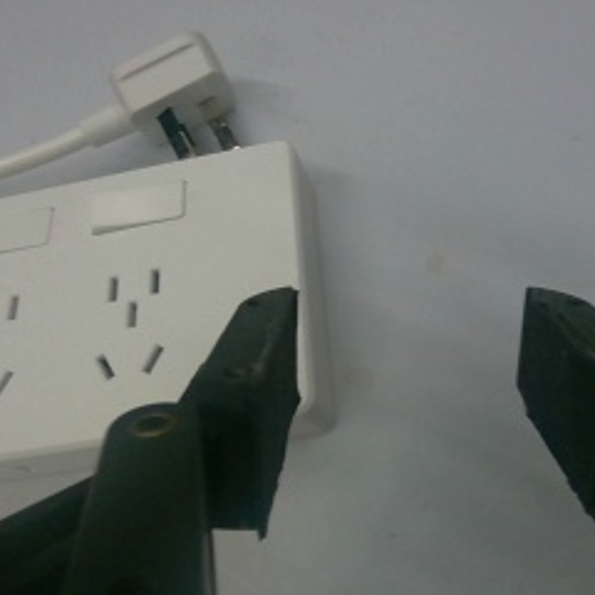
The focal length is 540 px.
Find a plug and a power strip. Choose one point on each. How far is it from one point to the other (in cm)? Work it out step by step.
Plug: pixel (169, 80), depth ~ 17.4 cm
Power strip: pixel (35, 306), depth ~ 15.4 cm
Gap in the image plane ~ 7.9 cm
Depth gap = 17.4 - 15.4 = 2.0 cm
Distance = sqrt(gap in the image plane**2 + depth gap**2) = sqrt(7.9**2 + 2.0**2) = 8.1 cm
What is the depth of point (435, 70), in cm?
19.9
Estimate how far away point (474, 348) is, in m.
0.155
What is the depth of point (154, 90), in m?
0.173
